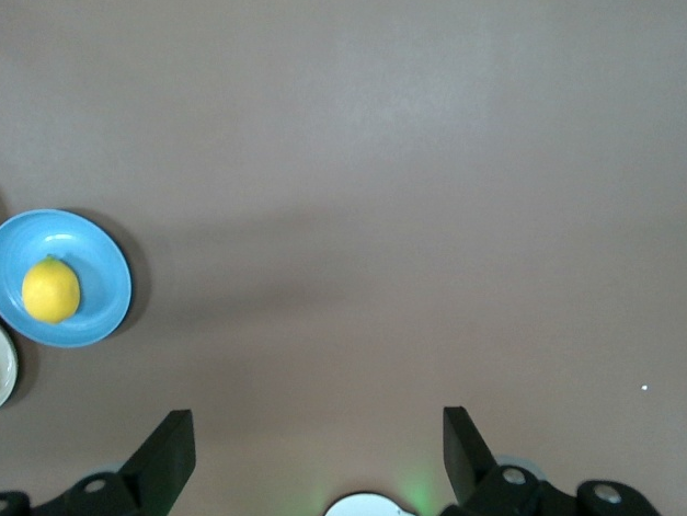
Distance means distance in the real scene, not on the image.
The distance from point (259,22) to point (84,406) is 62.1 centimetres.
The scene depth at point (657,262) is 61.5 centimetres.
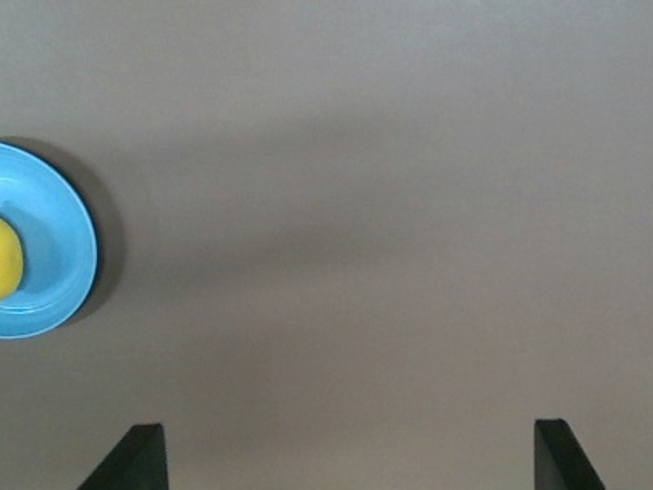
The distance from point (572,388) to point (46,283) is 54.6 centimetres.
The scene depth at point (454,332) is 63.5 centimetres.
